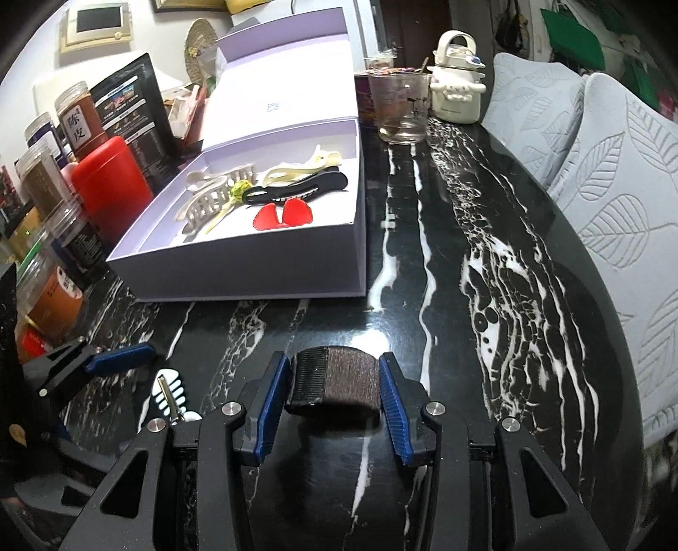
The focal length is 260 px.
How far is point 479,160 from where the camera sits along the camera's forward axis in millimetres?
280

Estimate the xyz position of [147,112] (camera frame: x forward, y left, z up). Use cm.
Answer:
(26.2, 29.7, 28.1)

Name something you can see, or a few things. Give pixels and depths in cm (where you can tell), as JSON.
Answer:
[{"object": "lavender box", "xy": [254, 271], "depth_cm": 16.2}, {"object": "glass cup", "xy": [398, 108]}, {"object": "dark ribbed hair comb", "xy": [334, 383], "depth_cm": 9.9}]

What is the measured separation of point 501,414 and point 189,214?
1.036 ft

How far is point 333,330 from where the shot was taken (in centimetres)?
16.0

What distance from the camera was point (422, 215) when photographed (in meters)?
0.217

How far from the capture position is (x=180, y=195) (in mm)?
266

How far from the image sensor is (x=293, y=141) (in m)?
0.291

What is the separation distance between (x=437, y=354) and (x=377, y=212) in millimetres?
143

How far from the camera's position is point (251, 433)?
6.7cm

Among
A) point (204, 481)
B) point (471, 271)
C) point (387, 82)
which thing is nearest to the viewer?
point (204, 481)

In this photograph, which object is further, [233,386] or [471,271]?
[471,271]

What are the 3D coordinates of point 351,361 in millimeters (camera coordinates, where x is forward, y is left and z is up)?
(104, -7, -30)

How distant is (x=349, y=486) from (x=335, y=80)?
1.352ft

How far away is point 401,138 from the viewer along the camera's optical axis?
1.061 ft

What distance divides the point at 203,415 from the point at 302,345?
7.9cm

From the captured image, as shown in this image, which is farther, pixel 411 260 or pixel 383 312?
pixel 411 260

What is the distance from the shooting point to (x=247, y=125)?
11.34 inches
